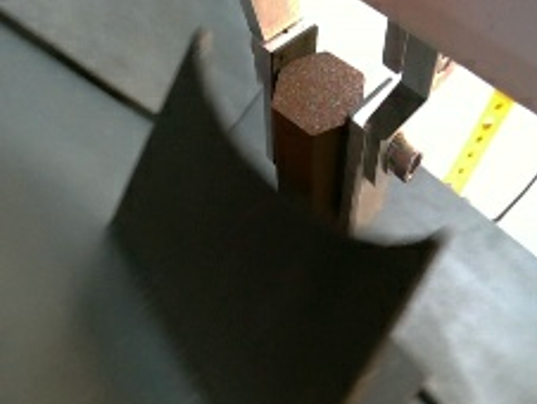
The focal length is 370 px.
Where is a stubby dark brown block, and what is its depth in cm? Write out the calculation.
Position in the image: (314, 96)
Opposite edges: (273, 123), (345, 138)
Size in pixels = sqrt((345 - 273)^2 + (138 - 123)^2) = 74 px
Actual size: about 2.4 cm
Distance from the camera = focal length * actual size / size in pixels = 370 * 2.4 / 74 = 12.0 cm
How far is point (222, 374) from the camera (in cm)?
12.1
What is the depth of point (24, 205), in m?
0.132
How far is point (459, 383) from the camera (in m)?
0.303
